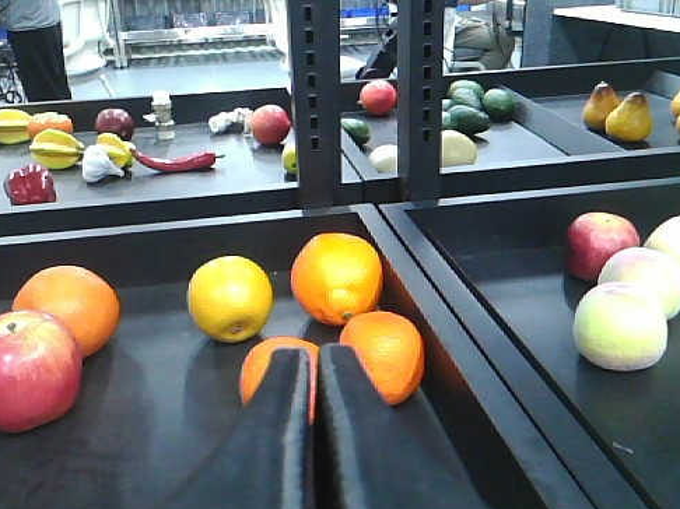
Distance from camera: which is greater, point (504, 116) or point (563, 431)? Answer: point (504, 116)
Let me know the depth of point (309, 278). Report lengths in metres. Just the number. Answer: 0.69
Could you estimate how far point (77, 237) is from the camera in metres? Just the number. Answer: 0.79
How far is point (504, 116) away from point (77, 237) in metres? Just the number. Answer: 1.00
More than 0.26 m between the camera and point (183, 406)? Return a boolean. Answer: true
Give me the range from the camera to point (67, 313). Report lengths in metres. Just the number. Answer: 0.63
